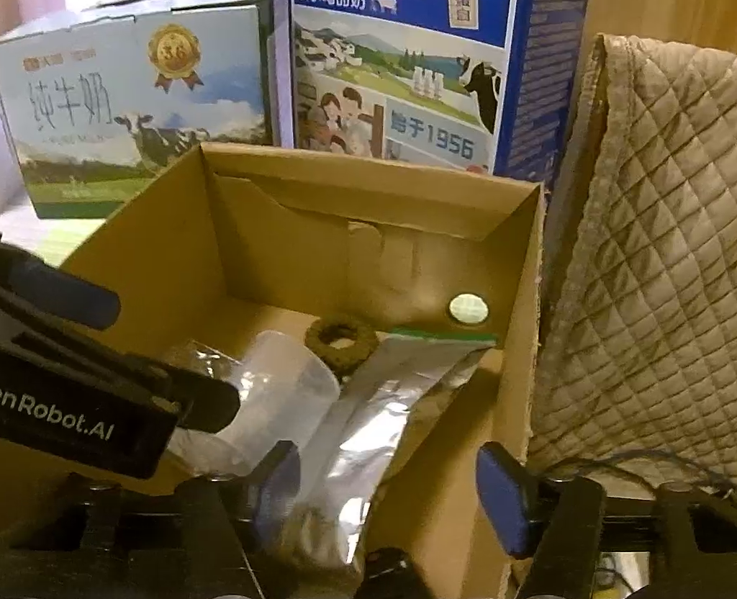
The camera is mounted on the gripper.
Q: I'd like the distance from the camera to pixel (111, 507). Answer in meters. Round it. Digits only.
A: 0.08
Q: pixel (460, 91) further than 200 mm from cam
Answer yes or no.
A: yes
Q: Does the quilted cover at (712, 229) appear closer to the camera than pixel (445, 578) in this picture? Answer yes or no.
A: no
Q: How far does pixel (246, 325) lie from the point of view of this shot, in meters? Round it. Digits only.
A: 0.38
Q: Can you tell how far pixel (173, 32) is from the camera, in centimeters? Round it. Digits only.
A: 37
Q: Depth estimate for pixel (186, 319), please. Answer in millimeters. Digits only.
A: 349
